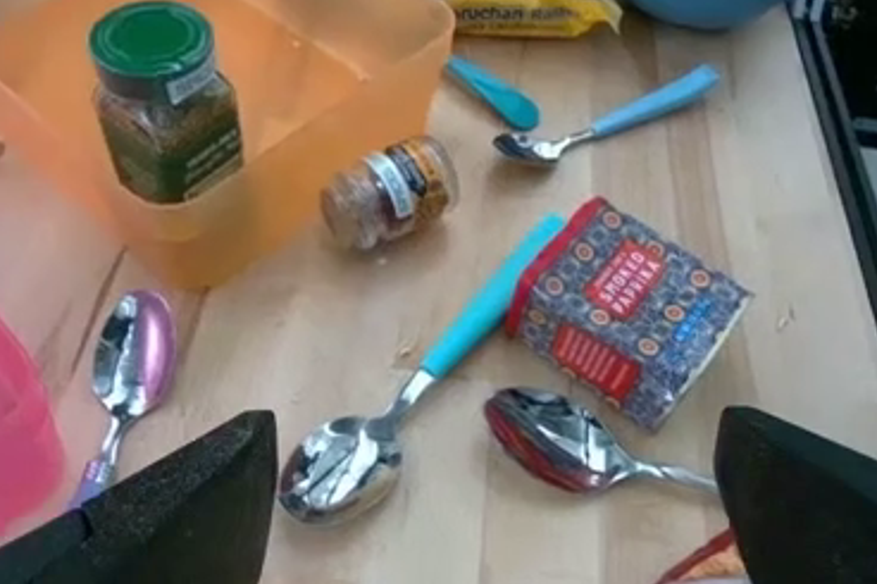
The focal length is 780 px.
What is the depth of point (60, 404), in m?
0.311
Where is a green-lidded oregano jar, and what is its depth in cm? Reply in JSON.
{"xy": [168, 108], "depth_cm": 28.4}
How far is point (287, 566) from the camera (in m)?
0.284
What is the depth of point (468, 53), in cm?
46.6
